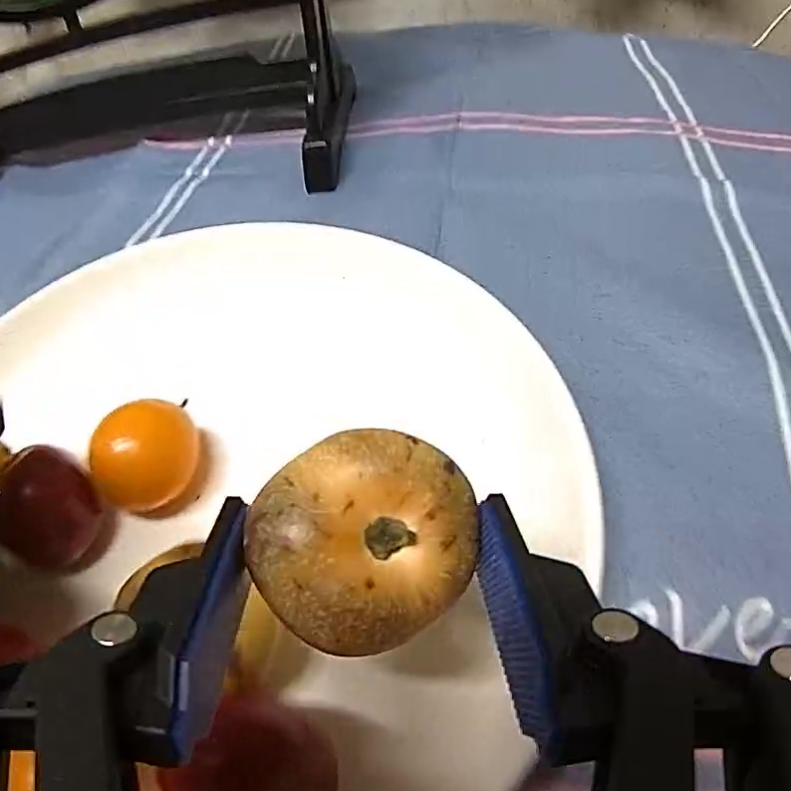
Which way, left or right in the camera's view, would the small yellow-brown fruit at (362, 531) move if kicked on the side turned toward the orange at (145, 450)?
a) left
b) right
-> b
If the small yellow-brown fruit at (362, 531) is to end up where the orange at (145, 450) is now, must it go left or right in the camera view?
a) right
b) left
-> b
